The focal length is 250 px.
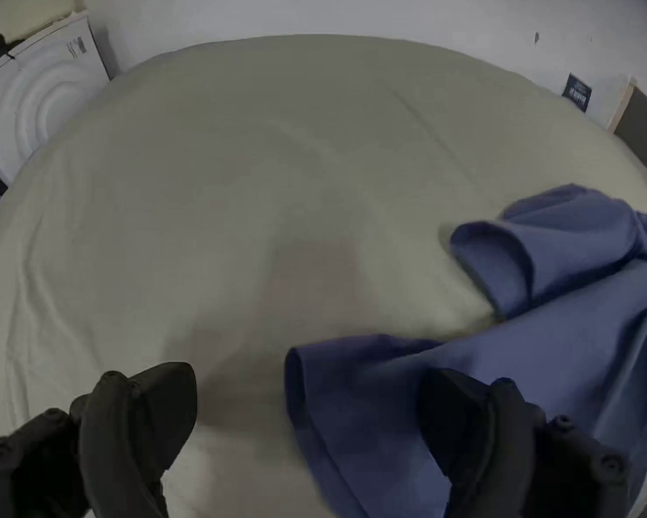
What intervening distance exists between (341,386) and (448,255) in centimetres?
9.2

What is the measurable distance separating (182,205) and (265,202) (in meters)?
0.061

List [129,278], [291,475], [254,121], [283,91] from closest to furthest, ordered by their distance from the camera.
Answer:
[291,475], [129,278], [254,121], [283,91]

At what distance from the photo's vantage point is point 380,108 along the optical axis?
0.726 ft

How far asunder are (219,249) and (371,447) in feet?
0.414

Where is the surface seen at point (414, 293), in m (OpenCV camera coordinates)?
(0.047, 0.018, 0.120)

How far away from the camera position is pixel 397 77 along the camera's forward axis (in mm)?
285

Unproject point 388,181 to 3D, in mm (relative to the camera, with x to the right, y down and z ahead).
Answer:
(45, -53, 160)

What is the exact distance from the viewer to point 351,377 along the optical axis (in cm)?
9.5

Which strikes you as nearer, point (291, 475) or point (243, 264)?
point (291, 475)

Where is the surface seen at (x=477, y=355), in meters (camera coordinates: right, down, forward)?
(0.071, 0.044, 0.094)

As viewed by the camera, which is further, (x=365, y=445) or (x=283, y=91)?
(x=283, y=91)

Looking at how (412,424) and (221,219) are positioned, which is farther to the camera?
(221,219)

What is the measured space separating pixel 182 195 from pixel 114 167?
129mm

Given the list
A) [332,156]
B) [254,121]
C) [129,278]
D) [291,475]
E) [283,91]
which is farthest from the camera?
[283,91]

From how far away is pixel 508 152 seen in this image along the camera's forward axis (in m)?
0.195

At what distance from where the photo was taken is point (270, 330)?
11.1 centimetres

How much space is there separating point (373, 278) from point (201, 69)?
1.670 feet

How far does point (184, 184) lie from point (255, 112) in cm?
11.3

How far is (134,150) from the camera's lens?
19.6 cm

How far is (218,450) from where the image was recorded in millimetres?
83

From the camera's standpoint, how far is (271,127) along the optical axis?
0.649ft

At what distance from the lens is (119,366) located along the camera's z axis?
97mm
